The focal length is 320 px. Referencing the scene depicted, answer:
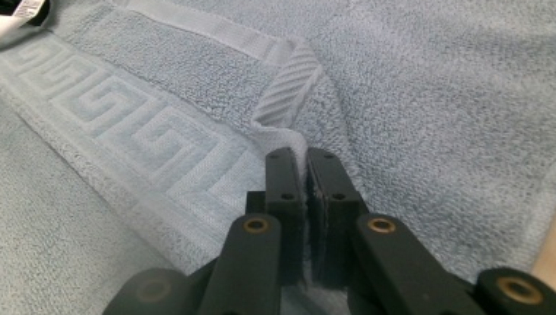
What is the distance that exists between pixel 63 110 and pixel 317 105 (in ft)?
0.509

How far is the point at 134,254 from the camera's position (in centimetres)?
12.9

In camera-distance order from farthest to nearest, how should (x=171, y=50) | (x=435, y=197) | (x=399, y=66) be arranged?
(x=171, y=50)
(x=399, y=66)
(x=435, y=197)

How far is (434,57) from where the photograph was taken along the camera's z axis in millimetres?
143

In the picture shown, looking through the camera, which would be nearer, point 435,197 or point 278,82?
point 435,197

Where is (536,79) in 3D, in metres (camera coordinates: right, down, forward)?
(0.096, -0.029, 0.119)

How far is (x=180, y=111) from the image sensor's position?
170mm

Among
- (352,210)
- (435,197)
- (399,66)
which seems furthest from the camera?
(399,66)

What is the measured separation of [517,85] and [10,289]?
0.715 ft

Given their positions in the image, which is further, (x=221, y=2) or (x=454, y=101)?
(x=221, y=2)

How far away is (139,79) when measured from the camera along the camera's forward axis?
0.191 m

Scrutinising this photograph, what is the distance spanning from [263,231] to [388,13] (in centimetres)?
15.2

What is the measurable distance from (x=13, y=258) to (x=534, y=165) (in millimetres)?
211

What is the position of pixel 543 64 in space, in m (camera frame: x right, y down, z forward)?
(0.101, -0.035, 0.122)

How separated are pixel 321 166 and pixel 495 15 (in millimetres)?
123

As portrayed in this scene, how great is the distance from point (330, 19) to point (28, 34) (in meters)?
0.231

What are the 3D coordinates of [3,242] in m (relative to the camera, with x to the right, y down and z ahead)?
(-0.135, 0.042, 0.152)

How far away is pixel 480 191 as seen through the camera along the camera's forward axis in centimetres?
9.8

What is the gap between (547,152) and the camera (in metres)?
0.101

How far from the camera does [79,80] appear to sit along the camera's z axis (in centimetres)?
20.2

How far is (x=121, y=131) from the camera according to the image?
16.9 cm

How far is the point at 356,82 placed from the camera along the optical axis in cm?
14.8
